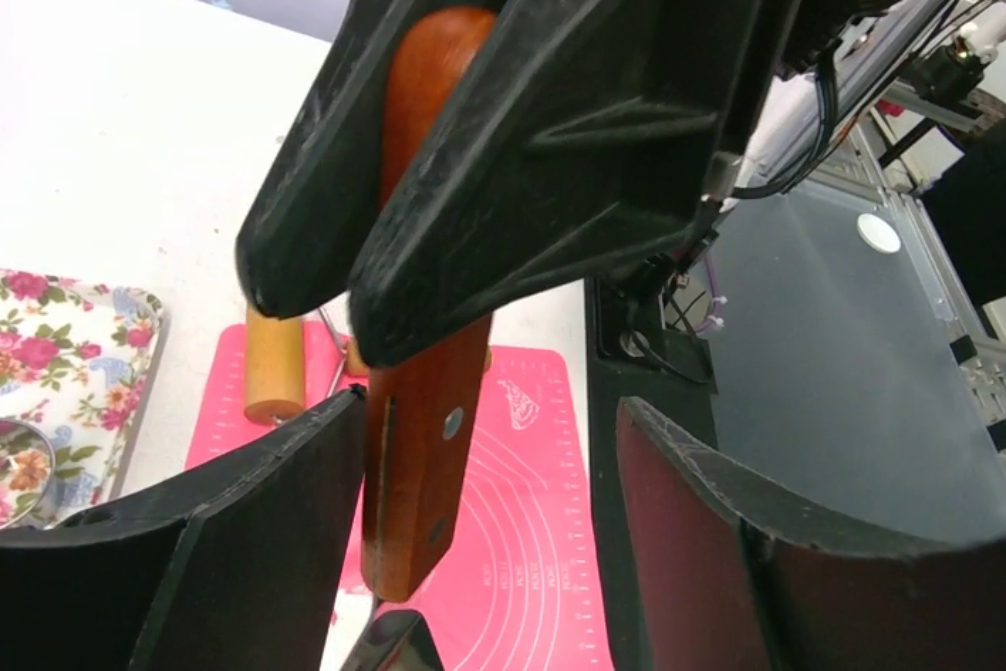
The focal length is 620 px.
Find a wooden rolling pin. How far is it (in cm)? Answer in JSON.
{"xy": [273, 366], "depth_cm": 42.6}
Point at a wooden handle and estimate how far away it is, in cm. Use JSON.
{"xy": [424, 393], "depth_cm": 10.9}
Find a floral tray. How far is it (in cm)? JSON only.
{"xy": [34, 344], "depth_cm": 41.2}
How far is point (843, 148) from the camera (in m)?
0.971
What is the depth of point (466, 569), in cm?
42.7
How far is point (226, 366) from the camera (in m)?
0.450
